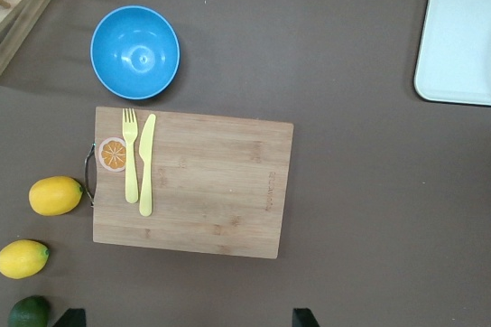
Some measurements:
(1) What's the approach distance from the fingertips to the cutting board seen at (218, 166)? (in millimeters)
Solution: 432 mm or so.
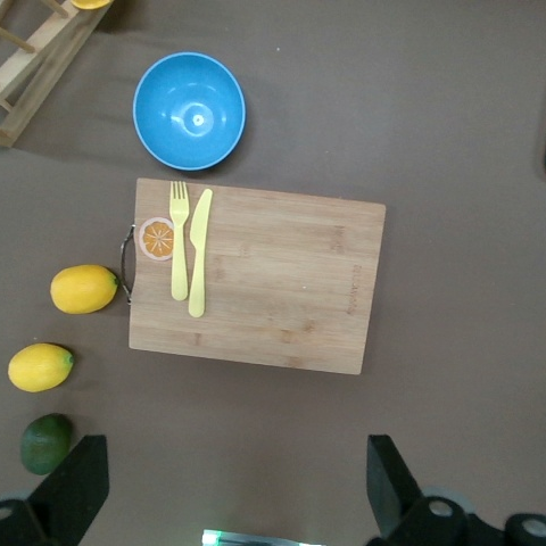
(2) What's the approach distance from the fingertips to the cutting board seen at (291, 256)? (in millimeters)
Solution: 432 mm or so.
